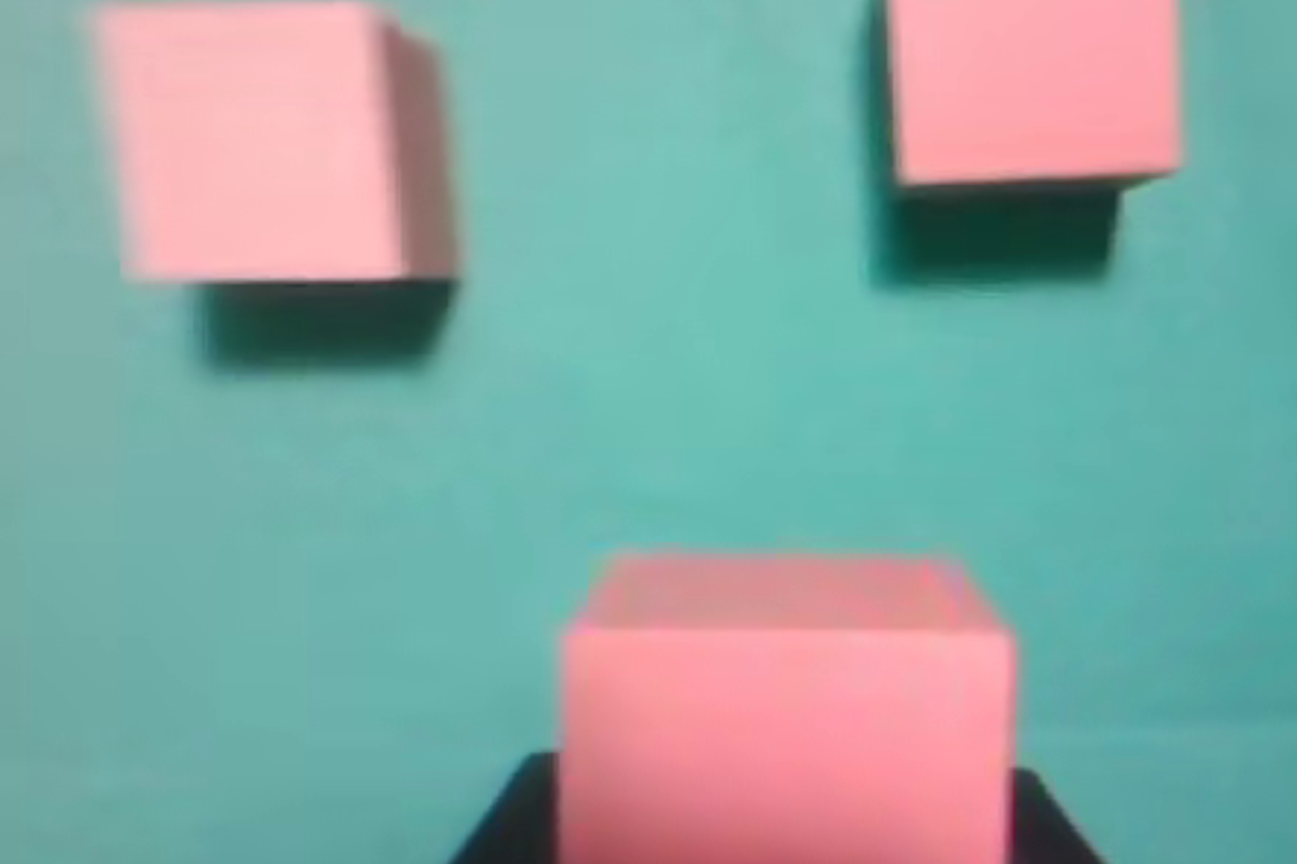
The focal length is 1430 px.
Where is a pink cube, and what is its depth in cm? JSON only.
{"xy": [786, 751], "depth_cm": 9.4}
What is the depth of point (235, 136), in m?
0.154
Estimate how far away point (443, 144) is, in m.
0.178
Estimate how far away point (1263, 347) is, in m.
0.185
